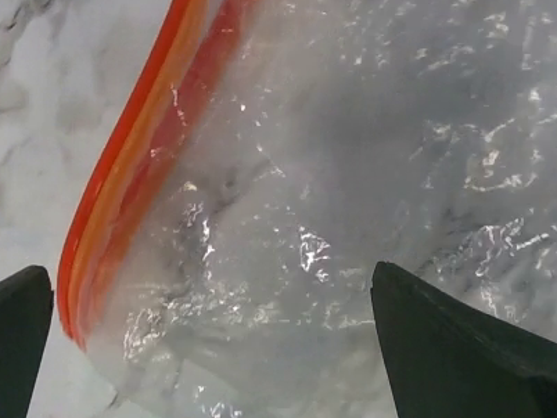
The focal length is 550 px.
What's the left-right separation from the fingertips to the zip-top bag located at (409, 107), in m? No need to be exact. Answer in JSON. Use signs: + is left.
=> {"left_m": -0.06}
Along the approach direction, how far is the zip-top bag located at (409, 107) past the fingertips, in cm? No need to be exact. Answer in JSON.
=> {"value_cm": 5}
